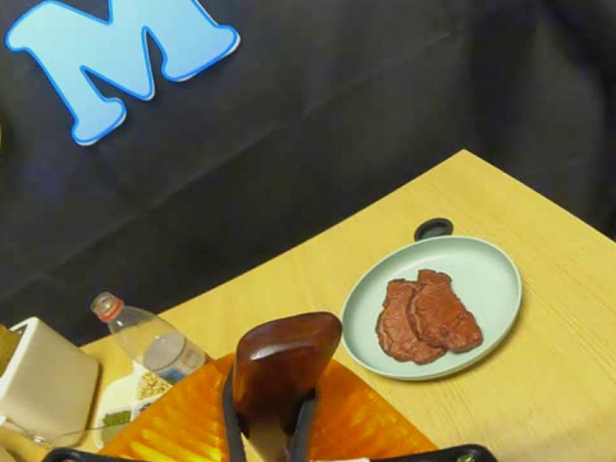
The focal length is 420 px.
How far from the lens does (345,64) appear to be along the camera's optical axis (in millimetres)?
637

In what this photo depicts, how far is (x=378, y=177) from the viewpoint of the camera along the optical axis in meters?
0.735

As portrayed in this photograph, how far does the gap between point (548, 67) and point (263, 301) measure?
2.258ft

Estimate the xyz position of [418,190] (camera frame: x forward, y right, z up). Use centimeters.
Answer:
(64.2, 17.7, 7.0)

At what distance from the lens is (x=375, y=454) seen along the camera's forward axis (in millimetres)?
88

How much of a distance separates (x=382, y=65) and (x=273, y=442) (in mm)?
670

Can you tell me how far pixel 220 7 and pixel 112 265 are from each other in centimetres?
58.8

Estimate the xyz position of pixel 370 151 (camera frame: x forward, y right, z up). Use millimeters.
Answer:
(711, 112, 155)

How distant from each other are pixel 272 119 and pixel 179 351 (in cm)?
45.0

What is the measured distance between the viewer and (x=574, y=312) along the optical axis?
0.337 m

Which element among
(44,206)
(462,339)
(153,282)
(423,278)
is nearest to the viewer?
(462,339)

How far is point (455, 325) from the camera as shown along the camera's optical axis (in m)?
0.383

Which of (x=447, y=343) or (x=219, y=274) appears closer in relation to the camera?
(x=447, y=343)

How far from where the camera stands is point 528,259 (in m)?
0.421

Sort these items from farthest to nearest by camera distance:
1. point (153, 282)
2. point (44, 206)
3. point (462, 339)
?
point (153, 282)
point (44, 206)
point (462, 339)

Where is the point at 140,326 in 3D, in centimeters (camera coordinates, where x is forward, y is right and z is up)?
(39.2, -16.8, -11.7)

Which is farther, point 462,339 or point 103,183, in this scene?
point 103,183

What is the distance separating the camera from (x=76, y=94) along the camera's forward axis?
1.988ft

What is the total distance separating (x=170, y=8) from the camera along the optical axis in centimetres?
56.7

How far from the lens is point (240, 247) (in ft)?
2.534

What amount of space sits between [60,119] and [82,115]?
4.5 centimetres

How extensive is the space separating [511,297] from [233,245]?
0.522 metres

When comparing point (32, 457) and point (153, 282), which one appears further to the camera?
point (153, 282)
